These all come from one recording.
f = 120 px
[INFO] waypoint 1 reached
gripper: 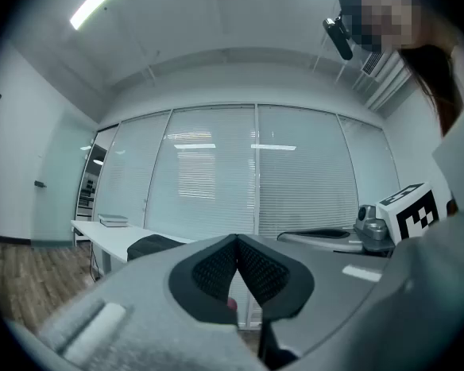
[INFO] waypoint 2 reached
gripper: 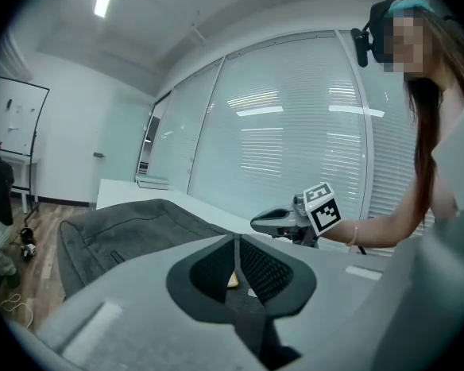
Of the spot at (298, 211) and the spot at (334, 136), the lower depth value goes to the spot at (298, 211).
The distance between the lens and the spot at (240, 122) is 2.4 feet.
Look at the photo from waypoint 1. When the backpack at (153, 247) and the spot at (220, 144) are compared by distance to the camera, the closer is the backpack at (153, 247).
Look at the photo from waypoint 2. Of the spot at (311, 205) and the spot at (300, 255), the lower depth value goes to the spot at (300, 255).
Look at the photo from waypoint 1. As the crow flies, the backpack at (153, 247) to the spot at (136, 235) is 1.6 feet.
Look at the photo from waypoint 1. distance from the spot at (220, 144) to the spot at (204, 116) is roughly 1.6 feet
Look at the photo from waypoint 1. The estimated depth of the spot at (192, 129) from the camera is 4.2 feet.
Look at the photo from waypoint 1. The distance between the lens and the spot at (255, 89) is 4.4 feet.
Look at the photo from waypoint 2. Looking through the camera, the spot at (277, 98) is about 1.9 feet away.
